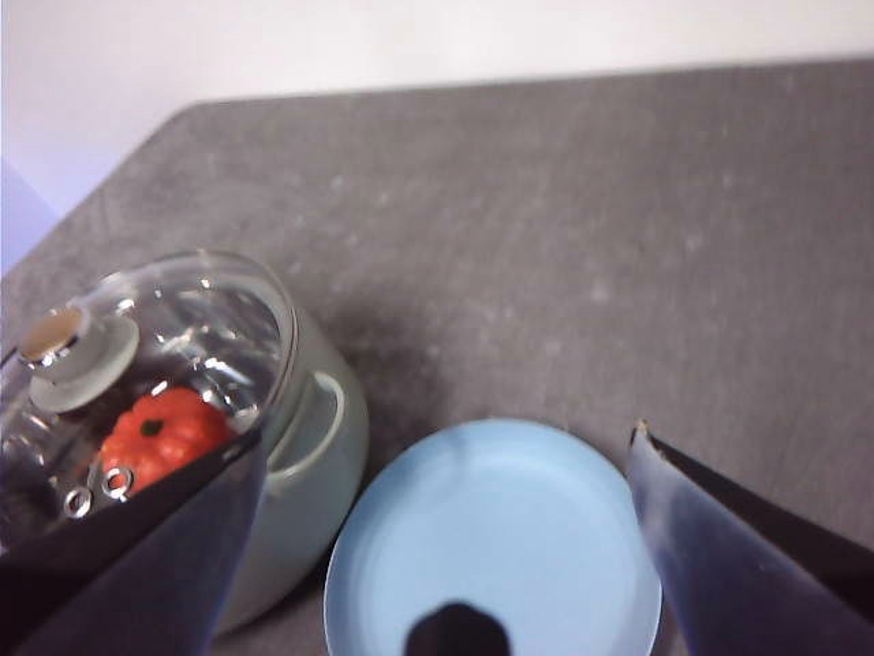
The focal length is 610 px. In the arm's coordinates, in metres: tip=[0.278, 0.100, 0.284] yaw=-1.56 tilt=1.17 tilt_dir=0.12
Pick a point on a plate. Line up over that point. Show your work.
Plate: pixel (505, 535)
Where the gripper would land: below the picture
Error right in the picture ≈ 0.015 m
Error up in the picture ≈ -0.036 m, ignoring height (the point only appears above the landing spot because of the viewpoint)
Picture right, in the arm's axes = (cos(yaw), sin(yaw)) = (cos(-1.56), sin(-1.56)) = (0.011, -1.000)
Picture up, in the arm's axes = (-sin(yaw), cos(yaw)) = (1.000, 0.011)
Move = error right × picture right + error up × picture up = 0.015 × (0.011, -1.000) + (-0.036) × (1.000, 0.011) = (-0.036, -0.015) m
New position = tip + move = (0.278, 0.100) + (-0.036, -0.015) = (0.242, 0.085) m
Distance to move = √((-0.036)² + (-0.015)²) = 0.039 m
Lined up to begin with (within 0.02 m)? 0.039 ≥ 0.02, so no
